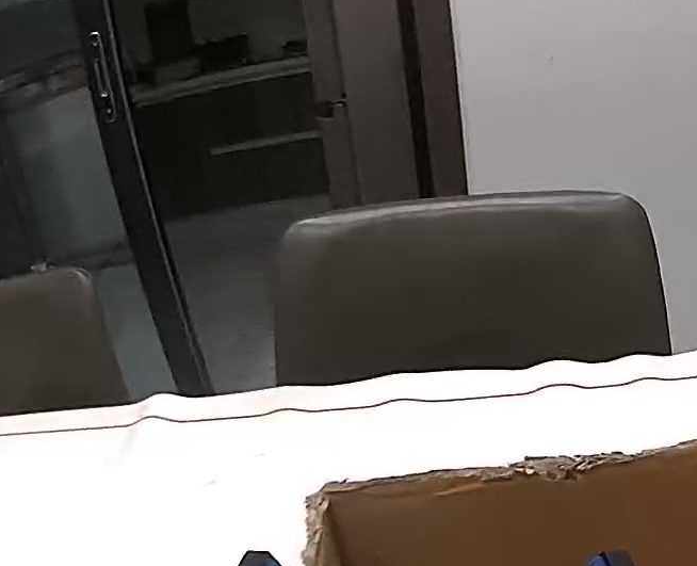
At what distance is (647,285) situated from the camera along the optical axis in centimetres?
57.4

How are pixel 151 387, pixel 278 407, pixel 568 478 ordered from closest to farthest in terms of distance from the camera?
pixel 568 478, pixel 278 407, pixel 151 387

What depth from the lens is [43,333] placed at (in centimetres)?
64.4

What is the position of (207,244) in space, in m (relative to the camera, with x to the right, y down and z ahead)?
(-0.682, -0.197, 3.127)

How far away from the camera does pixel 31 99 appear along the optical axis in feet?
4.718

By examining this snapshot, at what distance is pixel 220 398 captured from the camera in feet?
1.884

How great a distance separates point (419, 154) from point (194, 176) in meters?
2.221

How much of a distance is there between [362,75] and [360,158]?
20.7 centimetres

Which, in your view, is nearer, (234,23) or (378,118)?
(378,118)

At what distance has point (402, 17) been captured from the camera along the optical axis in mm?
1255

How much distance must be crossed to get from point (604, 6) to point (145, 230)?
1127mm

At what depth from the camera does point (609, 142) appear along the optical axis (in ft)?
4.093

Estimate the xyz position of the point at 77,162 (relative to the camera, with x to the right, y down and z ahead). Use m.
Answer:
(-0.669, -0.314, 1.508)

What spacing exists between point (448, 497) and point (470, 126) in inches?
45.10

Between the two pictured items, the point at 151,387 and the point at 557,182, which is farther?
the point at 151,387

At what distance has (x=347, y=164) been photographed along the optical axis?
5.235 feet

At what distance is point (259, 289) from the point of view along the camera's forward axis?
8.373 ft
